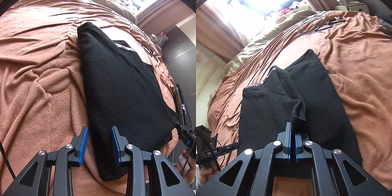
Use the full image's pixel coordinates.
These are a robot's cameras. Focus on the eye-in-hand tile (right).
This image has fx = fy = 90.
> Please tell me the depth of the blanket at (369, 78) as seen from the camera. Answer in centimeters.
13.3 centimeters.
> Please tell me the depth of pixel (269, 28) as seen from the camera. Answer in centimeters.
125.4 centimeters.
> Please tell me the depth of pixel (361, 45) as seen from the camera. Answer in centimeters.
18.5 centimeters.
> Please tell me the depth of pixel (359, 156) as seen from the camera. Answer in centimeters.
8.5 centimeters.
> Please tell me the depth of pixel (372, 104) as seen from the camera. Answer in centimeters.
10.9 centimeters.
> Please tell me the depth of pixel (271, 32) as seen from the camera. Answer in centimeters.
93.3 centimeters.
